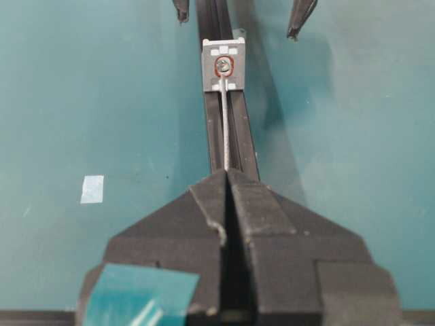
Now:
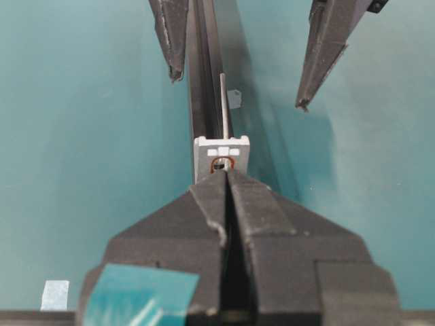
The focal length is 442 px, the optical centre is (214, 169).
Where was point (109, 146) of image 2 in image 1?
[130, 75]
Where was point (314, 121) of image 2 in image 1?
[313, 46]
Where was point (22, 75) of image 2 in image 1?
[51, 23]
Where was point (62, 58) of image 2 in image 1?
[85, 8]
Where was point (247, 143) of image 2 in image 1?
[243, 42]
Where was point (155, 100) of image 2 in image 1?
[169, 37]
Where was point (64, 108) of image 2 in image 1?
[89, 47]
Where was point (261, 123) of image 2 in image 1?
[264, 50]
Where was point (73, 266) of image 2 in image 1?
[106, 166]
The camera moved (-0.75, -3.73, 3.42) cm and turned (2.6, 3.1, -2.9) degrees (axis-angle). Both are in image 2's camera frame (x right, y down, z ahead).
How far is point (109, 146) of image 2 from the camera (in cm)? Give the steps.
In image 1: (130, 75)
Lens distortion: small
Corrected for the turn = (130, 75) rotated by (-2.6, -3.1, 2.9) degrees = (110, 90)
Parallax in y = 90 - 146 = -56 px
Pixels from centre = 90 - 169 = -79 px
Depth = (focal length × move down - pixels from centre × move ahead) / parallax = (442 × (-3.73) - (-79) × 3.42) / (-56) = (-1648.66 - (-270.18)) / (-56) = -1378.48 / (-56) = 24.6 cm
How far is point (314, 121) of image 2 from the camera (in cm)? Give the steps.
In image 1: (313, 46)
Lens distortion: small
Corrected for the turn = (313, 46) rotated by (-2.6, -3.1, 2.9) degrees = (293, 73)
Parallax in y = 73 - 121 = -48 px
Pixels from centre = 73 - 169 = -96 px
Depth = (focal length × move down - pixels from centre × move ahead) / parallax = (442 × (-3.73) - (-96) × 3.42) / (-48) = (-1648.66 - (-328.32)) / (-48) = -1320.34 / (-48) = 27.5 cm
